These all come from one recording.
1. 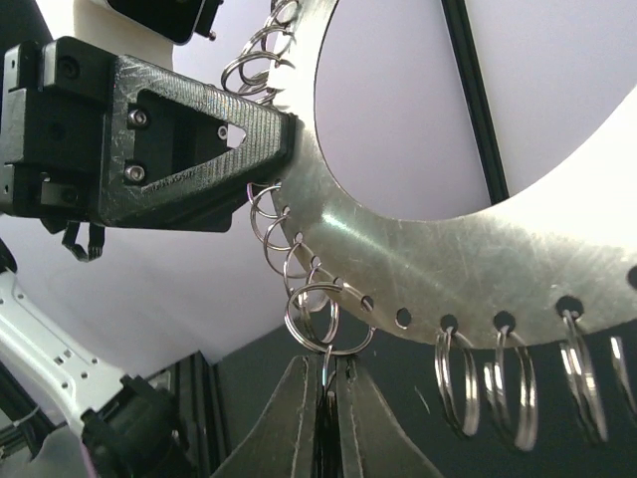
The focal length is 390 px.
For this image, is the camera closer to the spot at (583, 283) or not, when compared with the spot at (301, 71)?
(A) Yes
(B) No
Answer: A
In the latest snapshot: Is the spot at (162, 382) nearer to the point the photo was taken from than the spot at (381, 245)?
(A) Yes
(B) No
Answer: A
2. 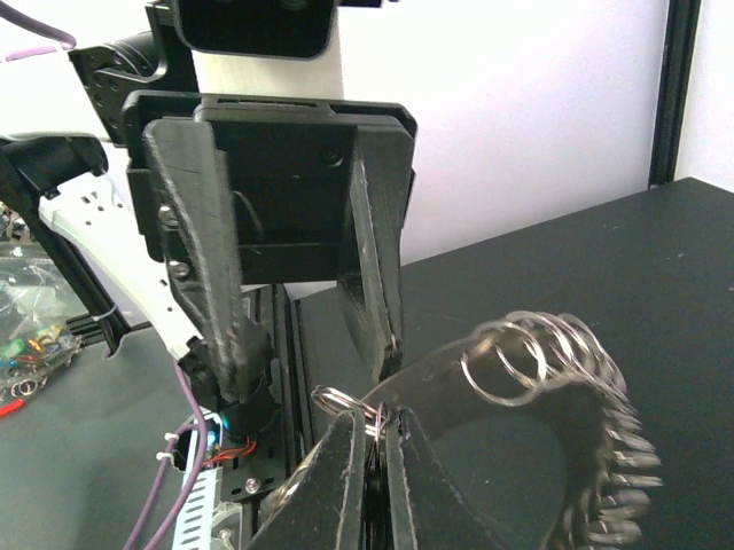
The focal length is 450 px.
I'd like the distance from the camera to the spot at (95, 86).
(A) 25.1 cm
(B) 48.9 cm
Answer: A
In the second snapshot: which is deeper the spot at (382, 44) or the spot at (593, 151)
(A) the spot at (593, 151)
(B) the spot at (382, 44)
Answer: A
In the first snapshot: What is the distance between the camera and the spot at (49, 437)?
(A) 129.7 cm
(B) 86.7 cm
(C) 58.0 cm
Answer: C
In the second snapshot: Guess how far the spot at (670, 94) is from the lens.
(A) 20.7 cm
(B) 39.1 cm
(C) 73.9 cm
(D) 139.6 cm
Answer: C
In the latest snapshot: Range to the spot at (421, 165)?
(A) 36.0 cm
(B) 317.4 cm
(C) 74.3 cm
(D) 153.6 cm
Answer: C
